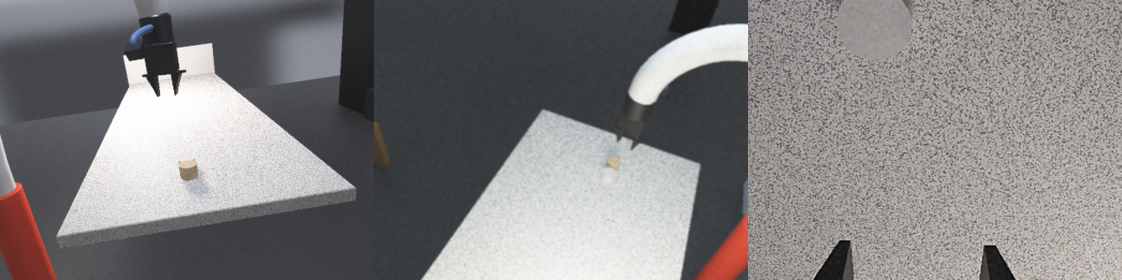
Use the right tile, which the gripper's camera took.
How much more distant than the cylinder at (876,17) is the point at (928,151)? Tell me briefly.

Just about 7.8 cm.

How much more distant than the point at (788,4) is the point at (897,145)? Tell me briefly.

Just about 5.4 cm.

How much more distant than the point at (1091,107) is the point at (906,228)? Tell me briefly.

Just about 6.1 cm.

